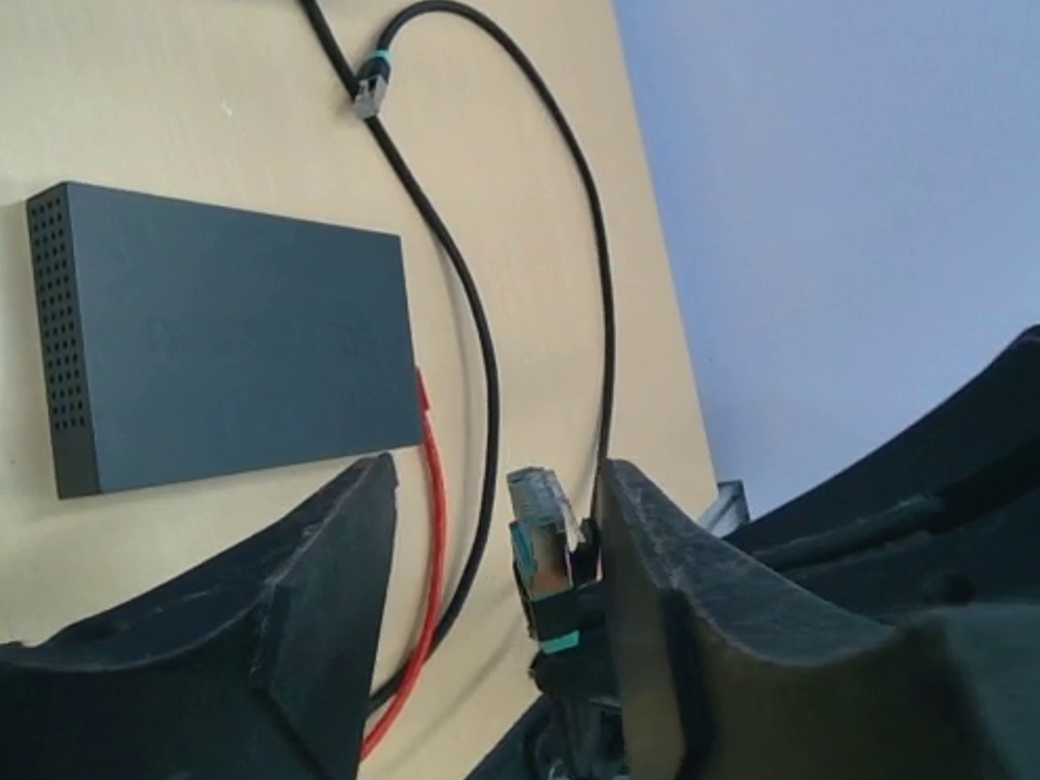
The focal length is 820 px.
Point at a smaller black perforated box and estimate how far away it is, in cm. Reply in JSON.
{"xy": [219, 341], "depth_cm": 29.5}
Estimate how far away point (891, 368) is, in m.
0.684
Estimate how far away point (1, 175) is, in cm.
26.1
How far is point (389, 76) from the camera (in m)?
0.420
